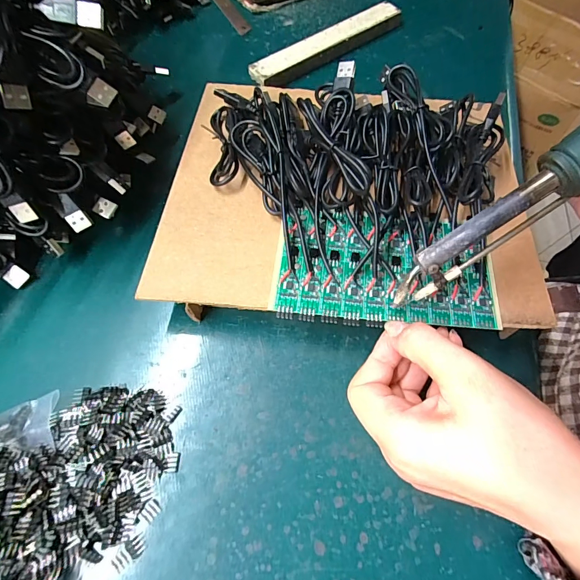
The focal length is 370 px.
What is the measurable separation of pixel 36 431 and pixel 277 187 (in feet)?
0.664

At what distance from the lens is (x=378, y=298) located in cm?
22.6

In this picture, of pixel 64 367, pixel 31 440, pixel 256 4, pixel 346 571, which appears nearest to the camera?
pixel 346 571

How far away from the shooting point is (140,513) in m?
0.220

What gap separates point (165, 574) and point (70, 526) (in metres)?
0.053

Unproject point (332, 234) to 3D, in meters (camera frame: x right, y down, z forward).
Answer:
(0.030, -0.038, 0.244)

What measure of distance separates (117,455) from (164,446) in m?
0.023

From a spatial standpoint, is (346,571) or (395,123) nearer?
(346,571)

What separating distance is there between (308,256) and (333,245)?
1.9cm

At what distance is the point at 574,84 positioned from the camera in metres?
0.879

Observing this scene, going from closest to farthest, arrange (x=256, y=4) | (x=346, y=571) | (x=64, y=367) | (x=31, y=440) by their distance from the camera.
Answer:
1. (x=346, y=571)
2. (x=31, y=440)
3. (x=64, y=367)
4. (x=256, y=4)

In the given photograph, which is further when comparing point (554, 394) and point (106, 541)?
point (554, 394)

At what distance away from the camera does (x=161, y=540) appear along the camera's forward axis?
8.45 inches

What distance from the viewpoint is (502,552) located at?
198 mm

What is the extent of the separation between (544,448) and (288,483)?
13.5 centimetres

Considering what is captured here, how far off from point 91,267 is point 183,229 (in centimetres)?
8.1

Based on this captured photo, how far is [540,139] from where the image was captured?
40.19 inches

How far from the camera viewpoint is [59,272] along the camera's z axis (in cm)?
28.5

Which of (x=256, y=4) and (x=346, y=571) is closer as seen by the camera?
(x=346, y=571)

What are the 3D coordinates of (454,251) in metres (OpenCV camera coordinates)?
(0.090, -0.021, 0.190)

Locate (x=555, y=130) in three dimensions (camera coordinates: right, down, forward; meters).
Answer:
(0.800, -0.481, 0.987)

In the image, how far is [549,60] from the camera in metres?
0.894

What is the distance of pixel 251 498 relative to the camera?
220 millimetres
